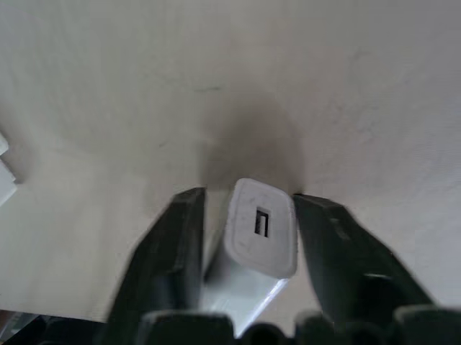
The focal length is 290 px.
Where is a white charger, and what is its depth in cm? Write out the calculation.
Location: (255, 262)
Opposite edges: (218, 249), (294, 273)
Span in pixels = sqrt((294 - 218)^2 + (273 - 249)^2) = 80 px
Real span: about 2.3 cm
Depth = focal length * real span / span in pixels = 290 * 2.3 / 80 = 8.3 cm
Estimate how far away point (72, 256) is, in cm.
16.1
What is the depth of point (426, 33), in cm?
7.1
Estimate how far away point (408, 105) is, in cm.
8.2
